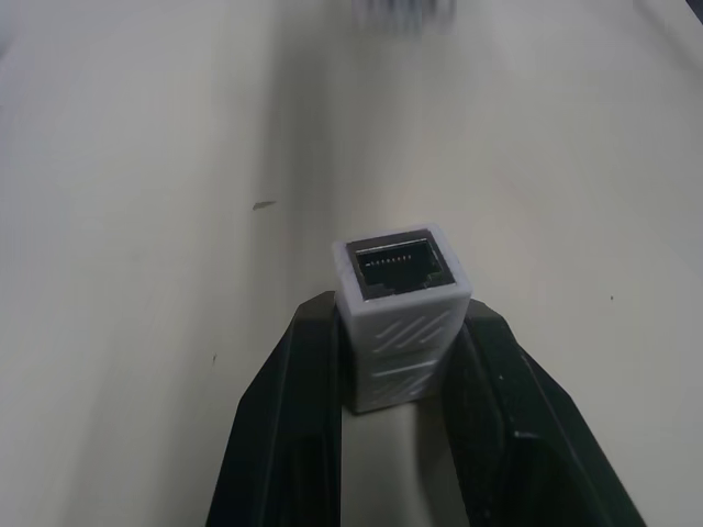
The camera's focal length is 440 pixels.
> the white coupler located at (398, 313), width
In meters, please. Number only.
0.021
